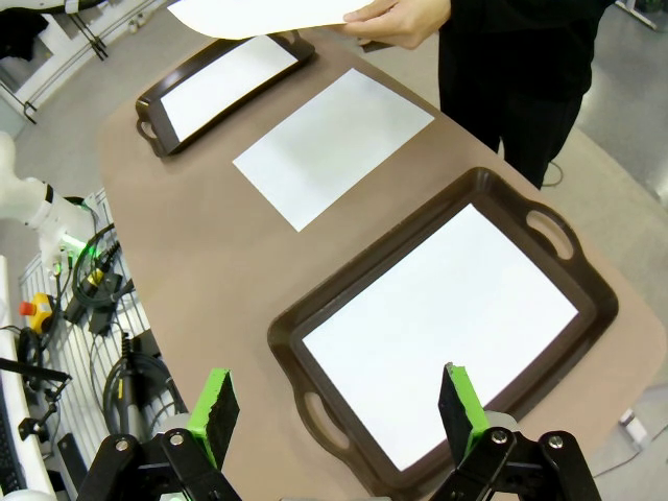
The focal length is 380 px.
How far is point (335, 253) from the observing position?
53.3cm

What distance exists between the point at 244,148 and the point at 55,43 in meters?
4.147

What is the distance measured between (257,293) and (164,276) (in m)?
0.185

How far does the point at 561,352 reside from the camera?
402 millimetres

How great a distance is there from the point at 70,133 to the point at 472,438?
3.641 metres

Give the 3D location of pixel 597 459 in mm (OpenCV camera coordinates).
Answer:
(961, 729, 1002)

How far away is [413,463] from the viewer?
397mm

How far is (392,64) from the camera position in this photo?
1920mm

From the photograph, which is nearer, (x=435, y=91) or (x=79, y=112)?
(x=435, y=91)

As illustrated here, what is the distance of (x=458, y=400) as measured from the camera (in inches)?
4.33

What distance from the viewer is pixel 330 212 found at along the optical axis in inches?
22.05

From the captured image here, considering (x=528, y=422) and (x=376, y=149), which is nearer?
(x=528, y=422)

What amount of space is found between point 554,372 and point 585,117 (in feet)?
5.710

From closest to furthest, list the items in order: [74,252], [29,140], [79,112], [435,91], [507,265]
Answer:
[507,265], [74,252], [435,91], [79,112], [29,140]

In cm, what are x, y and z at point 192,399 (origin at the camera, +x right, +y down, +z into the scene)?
(-20.9, 20.2, 50.0)

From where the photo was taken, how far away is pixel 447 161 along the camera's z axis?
1.796 feet

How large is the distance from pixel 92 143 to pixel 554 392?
313.0 centimetres

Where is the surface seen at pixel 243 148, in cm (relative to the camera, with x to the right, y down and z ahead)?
(-16.9, -20.6, 65.6)

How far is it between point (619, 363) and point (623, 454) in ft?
3.610

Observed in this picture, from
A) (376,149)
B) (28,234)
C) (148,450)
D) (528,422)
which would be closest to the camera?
(148,450)

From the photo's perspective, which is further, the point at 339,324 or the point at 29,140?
the point at 29,140

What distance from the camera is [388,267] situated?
497mm

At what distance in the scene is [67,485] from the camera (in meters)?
0.630
